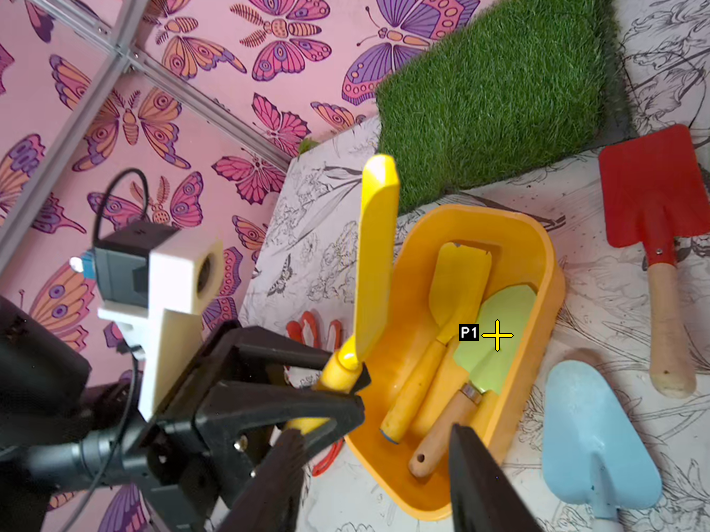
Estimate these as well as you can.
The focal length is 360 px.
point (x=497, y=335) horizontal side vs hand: right
